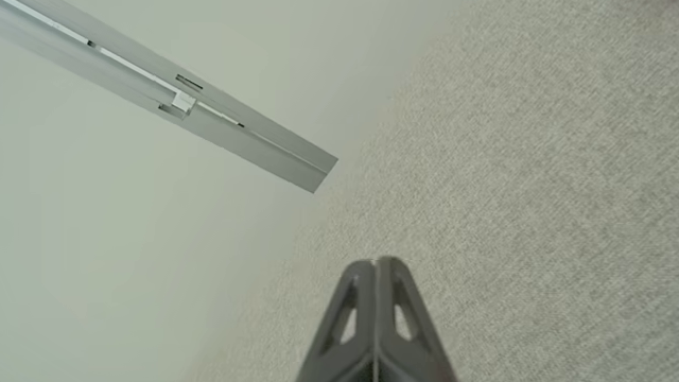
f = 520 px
Q1. I want the one farther from the camera, the spot at pixel x=502, y=98 or the spot at pixel x=49, y=316.
(A) the spot at pixel x=49, y=316 (B) the spot at pixel x=502, y=98
A1. A

Q2. What is the depth value of the spot at pixel x=266, y=185?
(A) 0.818 m (B) 1.540 m
A2. A

Q3. Determine whether the spot at pixel x=73, y=189 is located at a distance greater than 2 m from the camera.
(A) No (B) Yes
A3. A

